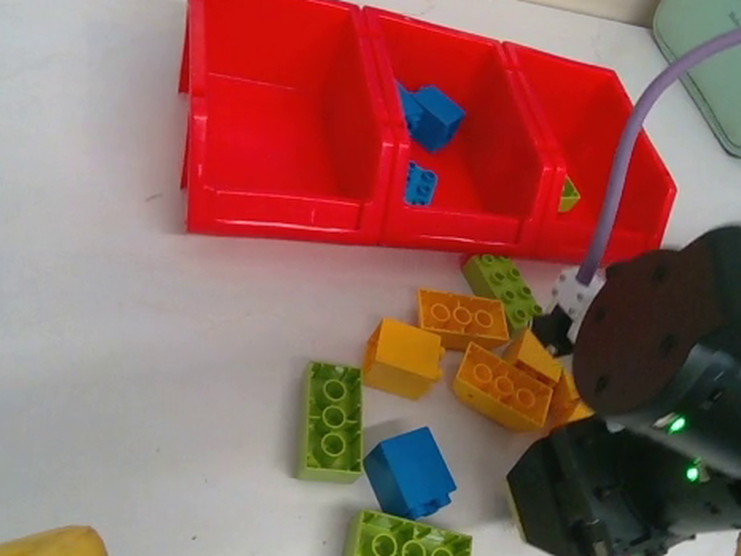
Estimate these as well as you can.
**Is the larger blue brick at (406,469) too wide to go between the gripper's fingers at their full opening of 7.5 centimeters?**
No

**If the robot picked up the red tray at (301,146), which way would it have to carry it in the image to reach the larger blue brick at (406,469), down or up?**
Down

